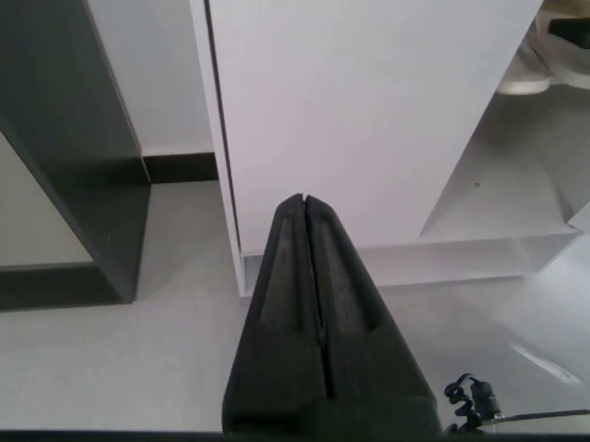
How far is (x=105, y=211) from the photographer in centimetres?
56.3

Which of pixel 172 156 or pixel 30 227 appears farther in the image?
pixel 172 156

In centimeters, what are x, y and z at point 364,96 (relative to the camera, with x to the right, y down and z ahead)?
(6.2, -11.3, 36.9)

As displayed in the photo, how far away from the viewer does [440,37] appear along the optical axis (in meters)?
0.331

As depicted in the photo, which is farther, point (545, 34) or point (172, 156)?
point (172, 156)

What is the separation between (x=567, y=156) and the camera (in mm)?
608

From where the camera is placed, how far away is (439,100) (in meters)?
0.384

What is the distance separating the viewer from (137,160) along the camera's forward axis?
2.391 ft

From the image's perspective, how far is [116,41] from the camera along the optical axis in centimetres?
58.7

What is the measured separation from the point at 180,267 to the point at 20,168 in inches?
13.70

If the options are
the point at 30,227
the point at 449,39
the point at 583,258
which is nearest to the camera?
the point at 449,39

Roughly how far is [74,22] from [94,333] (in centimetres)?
45.7

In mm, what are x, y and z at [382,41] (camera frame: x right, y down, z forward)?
(70, -144, 327)

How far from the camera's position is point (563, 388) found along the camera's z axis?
0.624m

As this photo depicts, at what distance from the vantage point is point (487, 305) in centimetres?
69.2

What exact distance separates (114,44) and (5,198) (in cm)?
30.1

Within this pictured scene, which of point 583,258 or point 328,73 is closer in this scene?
point 328,73

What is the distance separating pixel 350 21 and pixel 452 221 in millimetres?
383

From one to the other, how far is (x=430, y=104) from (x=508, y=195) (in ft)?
1.075

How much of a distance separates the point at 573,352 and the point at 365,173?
19.28 inches

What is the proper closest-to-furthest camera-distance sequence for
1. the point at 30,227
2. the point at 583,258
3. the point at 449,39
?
the point at 449,39, the point at 30,227, the point at 583,258

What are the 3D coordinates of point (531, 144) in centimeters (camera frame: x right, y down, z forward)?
(39.1, -12.7, 68.7)

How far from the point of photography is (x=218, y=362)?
24.10 inches
